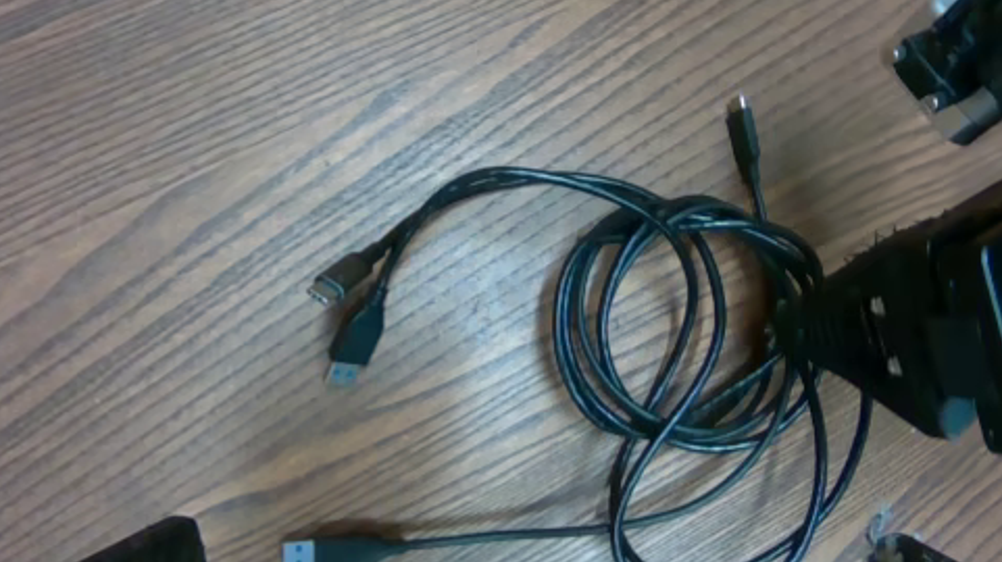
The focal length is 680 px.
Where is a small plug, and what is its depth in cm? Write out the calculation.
Position in the image: (332, 552)
Endpoints: (282, 558), (404, 547)
Span in the image = sqrt((404 - 282)**2 + (558 - 547)**2) = 122 px
True span ~ 5.0 cm
Distance from the camera = focal length * true span / span in the image = 680 * 5.0 / 122 = 27.9 cm
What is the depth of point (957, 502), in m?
0.340
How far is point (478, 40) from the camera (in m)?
0.306
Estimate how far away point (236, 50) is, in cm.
28.8
